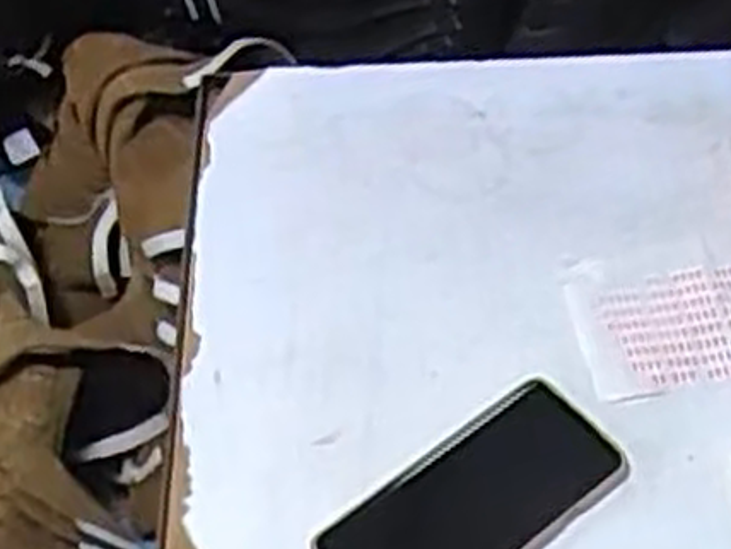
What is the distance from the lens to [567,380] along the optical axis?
757mm

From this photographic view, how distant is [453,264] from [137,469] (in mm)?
909

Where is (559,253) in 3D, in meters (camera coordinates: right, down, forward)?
(0.125, -0.013, 0.828)

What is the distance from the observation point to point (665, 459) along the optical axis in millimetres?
722

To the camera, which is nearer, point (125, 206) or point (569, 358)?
point (569, 358)

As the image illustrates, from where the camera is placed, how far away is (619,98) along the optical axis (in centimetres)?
92.7

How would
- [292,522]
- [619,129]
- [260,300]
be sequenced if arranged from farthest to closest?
[619,129], [260,300], [292,522]

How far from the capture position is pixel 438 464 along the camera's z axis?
0.722 meters

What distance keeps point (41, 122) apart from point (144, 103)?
1.484 ft

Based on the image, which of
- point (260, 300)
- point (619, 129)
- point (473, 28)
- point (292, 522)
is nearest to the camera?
point (292, 522)

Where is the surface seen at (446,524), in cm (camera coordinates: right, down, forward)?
(4.3, 13.2, 69.5)

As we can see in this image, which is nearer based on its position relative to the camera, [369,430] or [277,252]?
[369,430]

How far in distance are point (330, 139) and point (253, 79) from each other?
8.1cm

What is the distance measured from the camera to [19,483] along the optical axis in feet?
4.697

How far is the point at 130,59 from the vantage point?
1670 millimetres

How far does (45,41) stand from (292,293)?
117.0 centimetres

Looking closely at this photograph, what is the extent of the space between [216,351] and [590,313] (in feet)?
0.747

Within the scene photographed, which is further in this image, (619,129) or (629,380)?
(619,129)

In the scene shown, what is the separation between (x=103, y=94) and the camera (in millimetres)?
1611

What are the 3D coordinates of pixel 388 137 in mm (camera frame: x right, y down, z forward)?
(16, -96, 907)

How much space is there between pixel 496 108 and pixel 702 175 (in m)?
0.157

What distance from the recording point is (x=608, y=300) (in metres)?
0.797

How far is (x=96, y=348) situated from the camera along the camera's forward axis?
155.1 cm
